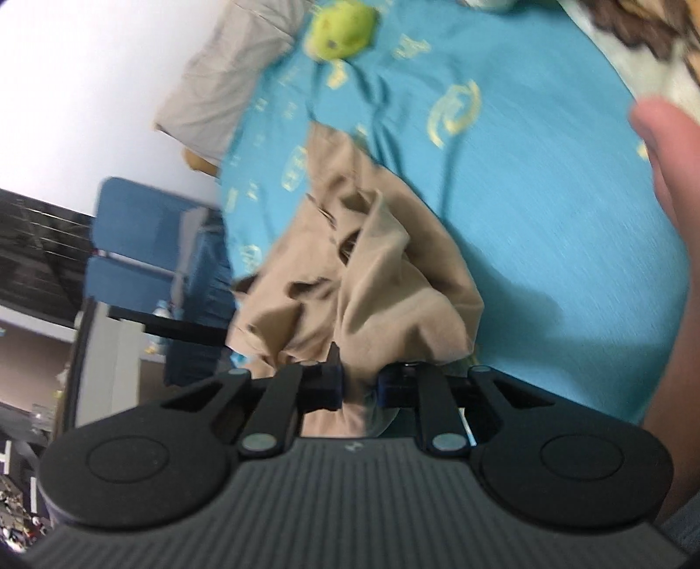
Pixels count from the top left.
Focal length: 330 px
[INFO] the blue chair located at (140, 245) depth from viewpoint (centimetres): 127.2
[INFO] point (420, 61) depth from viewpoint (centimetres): 33.2
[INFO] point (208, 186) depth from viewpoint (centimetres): 130.3
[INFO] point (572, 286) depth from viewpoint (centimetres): 15.4
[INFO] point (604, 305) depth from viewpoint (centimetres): 13.6
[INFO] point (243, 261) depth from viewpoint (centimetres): 61.2
